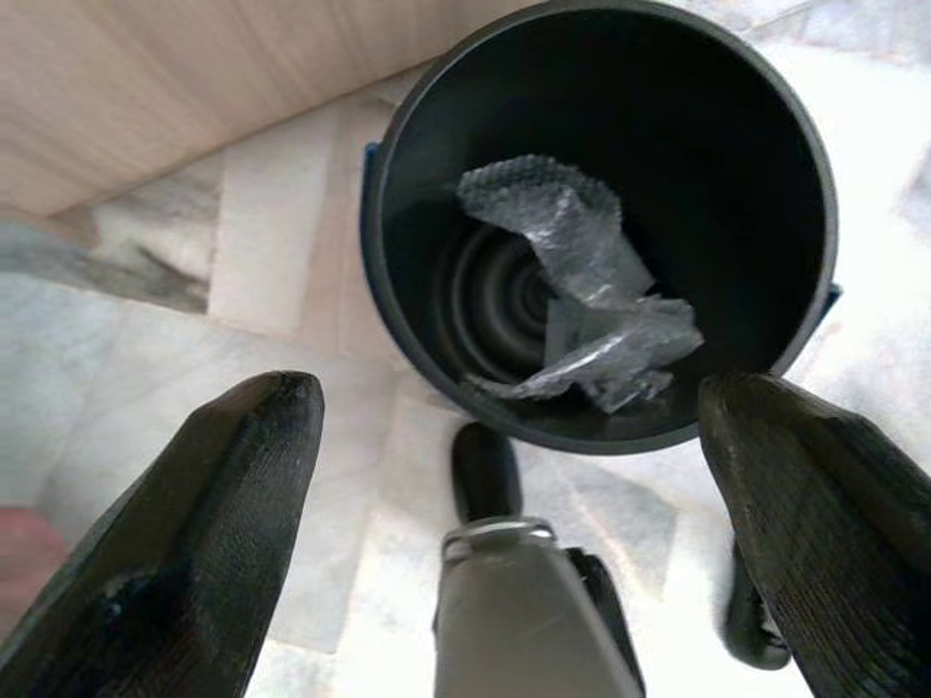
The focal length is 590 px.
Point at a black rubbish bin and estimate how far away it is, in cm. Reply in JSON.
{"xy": [784, 160], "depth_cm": 38.2}
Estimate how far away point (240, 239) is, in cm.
66.7
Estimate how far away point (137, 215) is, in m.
0.675
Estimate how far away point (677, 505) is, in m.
0.625
